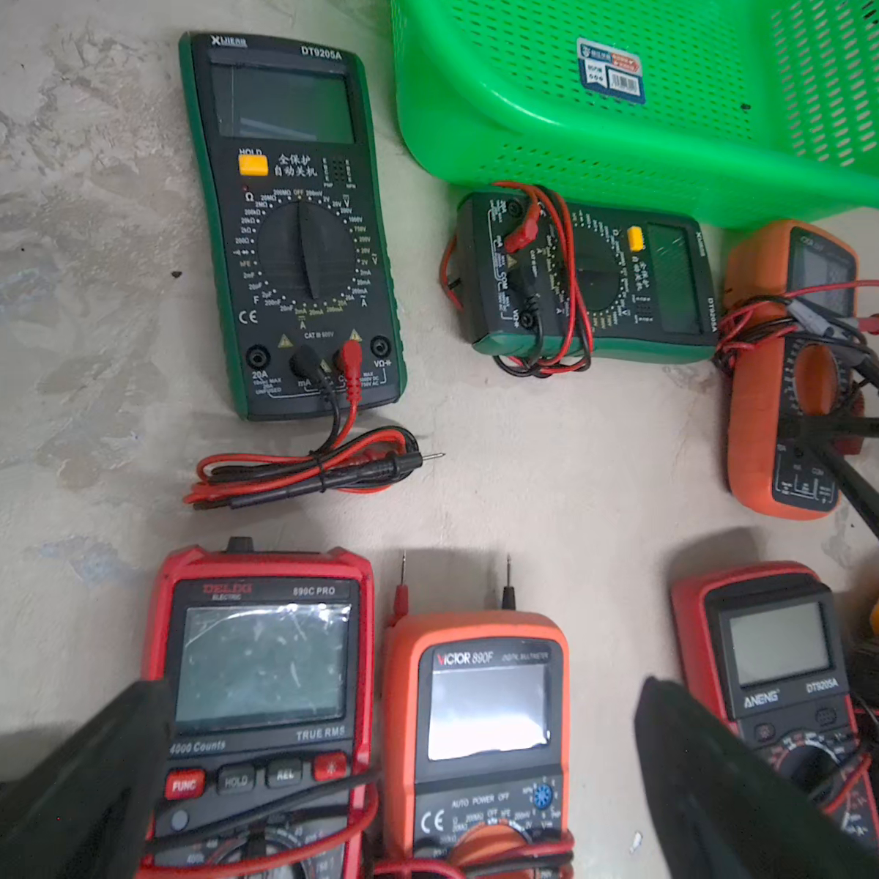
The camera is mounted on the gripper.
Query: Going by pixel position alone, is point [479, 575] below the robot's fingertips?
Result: No.
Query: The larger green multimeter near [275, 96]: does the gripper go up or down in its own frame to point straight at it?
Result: Move up.
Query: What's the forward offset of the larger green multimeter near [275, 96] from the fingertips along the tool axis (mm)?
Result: 206 millimetres in the pointing direction.
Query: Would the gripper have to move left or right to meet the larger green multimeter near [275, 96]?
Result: My answer: left.
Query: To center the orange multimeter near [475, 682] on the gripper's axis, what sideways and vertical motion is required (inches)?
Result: Move the gripper 1.1 inches to the right and 3.5 inches down.
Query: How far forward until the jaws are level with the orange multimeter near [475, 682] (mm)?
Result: The orange multimeter near [475, 682] is 72 millimetres ahead.
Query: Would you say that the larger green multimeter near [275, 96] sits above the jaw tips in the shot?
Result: Yes.
